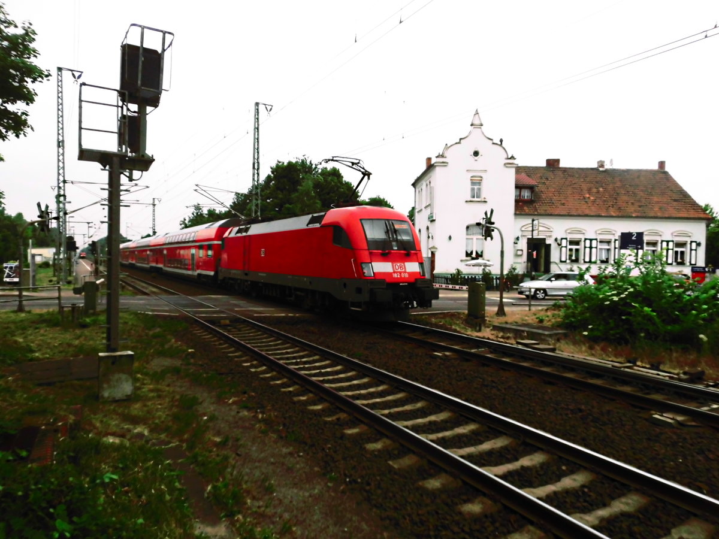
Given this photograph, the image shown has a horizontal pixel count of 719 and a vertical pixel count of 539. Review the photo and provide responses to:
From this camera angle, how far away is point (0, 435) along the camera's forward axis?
14.0 ft

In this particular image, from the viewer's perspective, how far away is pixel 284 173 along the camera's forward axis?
52.8 meters

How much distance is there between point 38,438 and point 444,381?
506cm

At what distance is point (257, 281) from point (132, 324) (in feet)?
23.0

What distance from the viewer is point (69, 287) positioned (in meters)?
27.0

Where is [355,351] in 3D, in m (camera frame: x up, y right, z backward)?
(-1.60, -0.08, -9.67)

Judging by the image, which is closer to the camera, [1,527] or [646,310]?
[1,527]

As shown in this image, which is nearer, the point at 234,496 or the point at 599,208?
the point at 234,496

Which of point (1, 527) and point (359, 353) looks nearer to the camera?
point (1, 527)

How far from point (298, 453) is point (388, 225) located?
8.92 m

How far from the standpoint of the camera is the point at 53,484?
3.13 meters

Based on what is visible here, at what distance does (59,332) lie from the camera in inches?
427

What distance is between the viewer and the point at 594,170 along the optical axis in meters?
38.0

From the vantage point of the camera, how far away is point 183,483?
4039 mm

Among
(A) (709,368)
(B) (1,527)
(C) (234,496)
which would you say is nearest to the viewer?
(B) (1,527)

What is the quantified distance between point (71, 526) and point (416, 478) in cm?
254

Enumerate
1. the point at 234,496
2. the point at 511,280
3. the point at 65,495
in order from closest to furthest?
the point at 65,495 → the point at 234,496 → the point at 511,280

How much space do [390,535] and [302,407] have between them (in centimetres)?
280

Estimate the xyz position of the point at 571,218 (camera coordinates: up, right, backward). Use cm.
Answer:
(358, 1502, -3497)

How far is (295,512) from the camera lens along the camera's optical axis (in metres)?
3.74

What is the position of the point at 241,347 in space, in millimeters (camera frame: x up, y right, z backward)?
(-1519, -2288, -9609)

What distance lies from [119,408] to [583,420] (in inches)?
213

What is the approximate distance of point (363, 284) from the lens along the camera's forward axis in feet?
39.4
